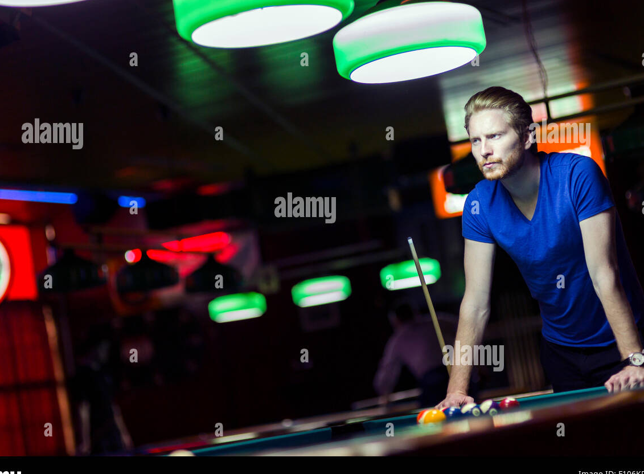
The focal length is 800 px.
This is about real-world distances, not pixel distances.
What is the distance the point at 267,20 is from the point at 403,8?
49 cm

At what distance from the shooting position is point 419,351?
7512mm

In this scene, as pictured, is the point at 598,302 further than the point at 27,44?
No

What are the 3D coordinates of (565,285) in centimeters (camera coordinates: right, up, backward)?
(85, -17, -284)

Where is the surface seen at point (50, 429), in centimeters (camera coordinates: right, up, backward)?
(-340, -241, -1002)

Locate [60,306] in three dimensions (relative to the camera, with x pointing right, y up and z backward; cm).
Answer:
(-341, -90, -1043)

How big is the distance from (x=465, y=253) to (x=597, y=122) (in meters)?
7.20

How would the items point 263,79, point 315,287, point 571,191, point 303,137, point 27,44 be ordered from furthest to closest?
1. point 315,287
2. point 303,137
3. point 263,79
4. point 27,44
5. point 571,191

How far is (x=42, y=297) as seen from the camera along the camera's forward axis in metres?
10.2

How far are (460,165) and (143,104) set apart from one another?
267 centimetres

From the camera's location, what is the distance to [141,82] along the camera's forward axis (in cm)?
582

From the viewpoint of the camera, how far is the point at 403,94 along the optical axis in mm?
7064

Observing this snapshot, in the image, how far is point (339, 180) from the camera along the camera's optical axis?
31.6 ft

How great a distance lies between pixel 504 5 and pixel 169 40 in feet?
7.21

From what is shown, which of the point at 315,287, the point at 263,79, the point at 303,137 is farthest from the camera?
the point at 315,287

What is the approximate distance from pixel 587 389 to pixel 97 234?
559cm

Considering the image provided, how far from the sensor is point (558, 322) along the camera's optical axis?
2.95 m

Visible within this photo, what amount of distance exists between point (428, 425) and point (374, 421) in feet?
2.70

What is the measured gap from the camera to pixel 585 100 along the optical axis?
8.37 meters

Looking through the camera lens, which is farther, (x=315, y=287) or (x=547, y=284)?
(x=315, y=287)

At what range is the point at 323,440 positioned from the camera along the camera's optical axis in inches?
114

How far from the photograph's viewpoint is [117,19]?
15.4ft

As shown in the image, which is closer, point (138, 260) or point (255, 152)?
point (138, 260)
